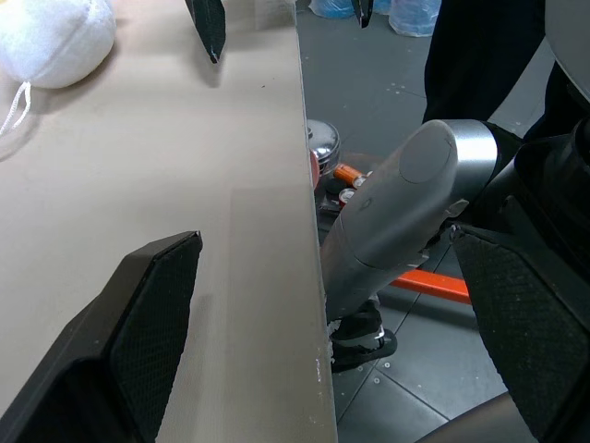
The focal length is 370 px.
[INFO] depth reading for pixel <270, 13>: 24 cm
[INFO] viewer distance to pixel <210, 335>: 11 cm
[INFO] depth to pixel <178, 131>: 17 cm
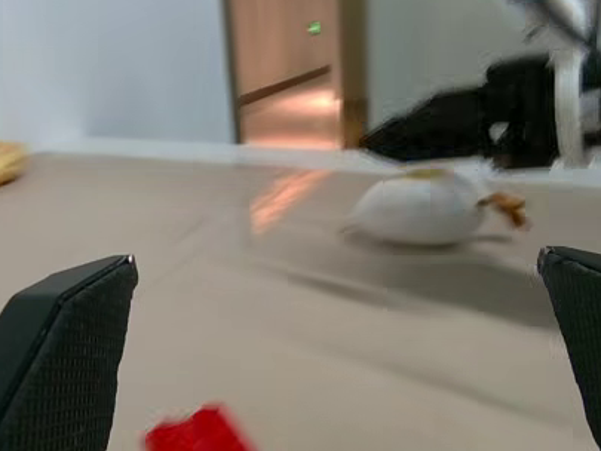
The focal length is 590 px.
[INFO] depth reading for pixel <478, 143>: 31 cm
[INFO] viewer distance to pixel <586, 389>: 9 cm
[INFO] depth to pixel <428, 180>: 39 cm
